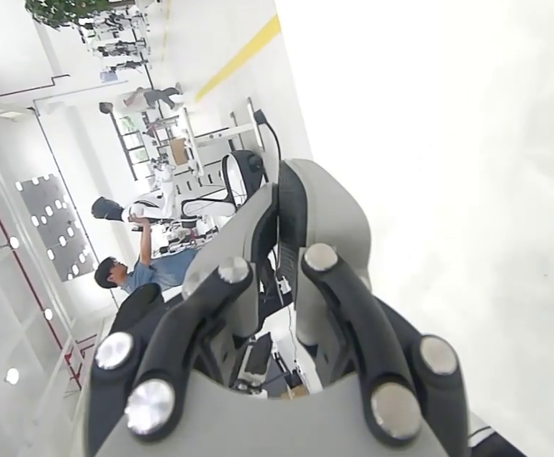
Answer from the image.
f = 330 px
(1) Am I right that the spot at (251, 264) is closer to the camera than the spot at (155, 35), or not? Return a boolean.
Solution: true
(2) Am I right that the spot at (269, 142) is closer to the camera than the spot at (149, 99), or not? Return a boolean.
Solution: true
(3) Am I right that the spot at (121, 8) is closer to the camera than the spot at (128, 172), or not? Return a boolean.
Solution: true
(4) how far away is the spot at (73, 81) from the camera in this shot
Use feet.
Solution: approx. 18 feet
